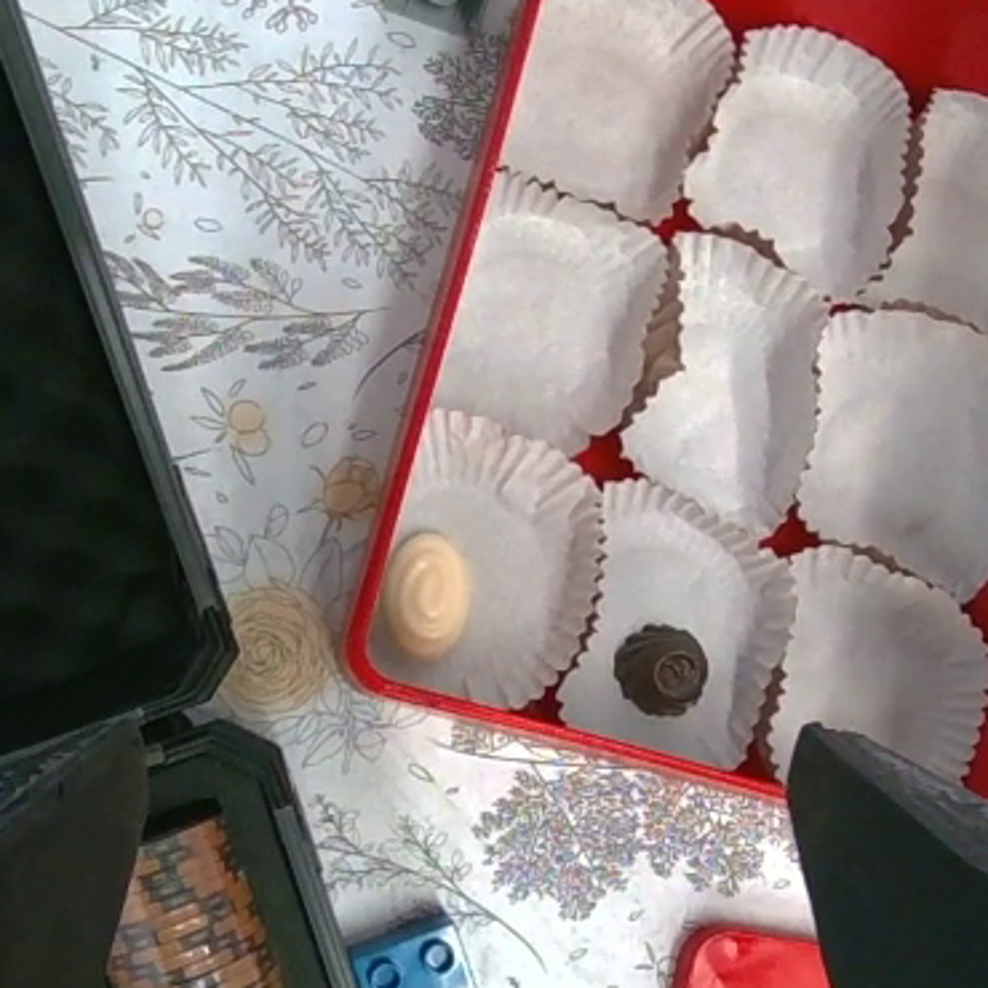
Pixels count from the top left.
Facing the same way as the lens, would the dark brown chocolate located at (660, 668) be off to your right or left?
(1) left
(2) right
=> (2)
Hauling the dark brown chocolate located at (660, 668) over to the pale tan chocolate located at (431, 588), which side of the dark brown chocolate located at (660, 668) is the leading side, right or left?
(1) left
(2) right
=> (1)
